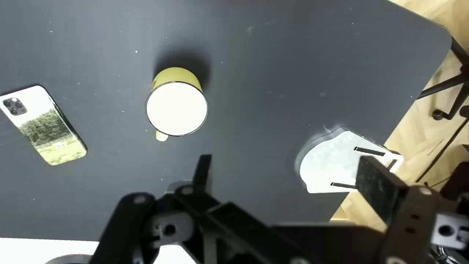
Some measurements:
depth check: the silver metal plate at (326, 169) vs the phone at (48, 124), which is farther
The silver metal plate, I'd say.
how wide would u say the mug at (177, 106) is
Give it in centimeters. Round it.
roughly 9 centimeters
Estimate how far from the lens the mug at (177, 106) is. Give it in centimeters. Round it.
The camera is 41 centimeters from the mug at (177, 106).
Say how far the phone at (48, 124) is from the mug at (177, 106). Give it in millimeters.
Close to 246 millimeters.
